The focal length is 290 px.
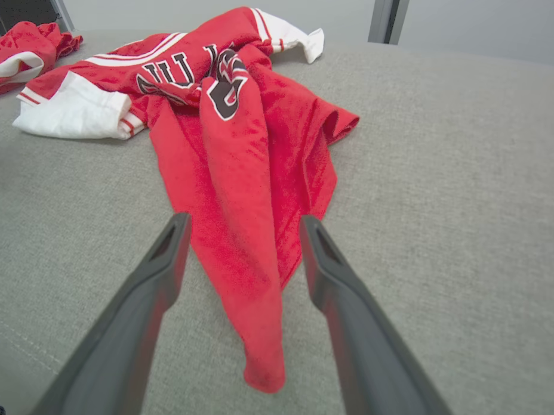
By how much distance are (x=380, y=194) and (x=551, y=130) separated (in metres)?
0.156

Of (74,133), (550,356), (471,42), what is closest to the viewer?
(550,356)

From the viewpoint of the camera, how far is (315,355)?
135mm

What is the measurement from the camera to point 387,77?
0.290 m

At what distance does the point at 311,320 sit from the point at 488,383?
76 millimetres

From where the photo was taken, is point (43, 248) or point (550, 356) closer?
point (550, 356)

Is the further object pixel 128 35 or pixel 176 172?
pixel 128 35

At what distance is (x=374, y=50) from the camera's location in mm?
339

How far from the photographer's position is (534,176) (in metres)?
0.198

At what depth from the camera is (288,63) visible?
0.323m

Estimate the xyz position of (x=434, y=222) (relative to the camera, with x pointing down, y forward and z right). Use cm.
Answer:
(0.9, 17.6, 9.1)

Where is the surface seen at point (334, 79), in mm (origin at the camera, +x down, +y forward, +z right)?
(-126, 291, 56)

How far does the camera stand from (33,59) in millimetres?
306

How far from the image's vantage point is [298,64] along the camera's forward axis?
12.60 inches

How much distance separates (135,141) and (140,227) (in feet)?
0.315

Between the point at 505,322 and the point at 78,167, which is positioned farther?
the point at 78,167

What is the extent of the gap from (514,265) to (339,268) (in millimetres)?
130

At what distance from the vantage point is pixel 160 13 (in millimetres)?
768

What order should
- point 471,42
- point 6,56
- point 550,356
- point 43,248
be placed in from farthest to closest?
point 471,42 > point 6,56 > point 43,248 > point 550,356

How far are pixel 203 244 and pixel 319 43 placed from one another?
27.9cm

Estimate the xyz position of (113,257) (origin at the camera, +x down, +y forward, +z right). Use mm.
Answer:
(31, 169, -100)

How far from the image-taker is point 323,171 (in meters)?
0.194
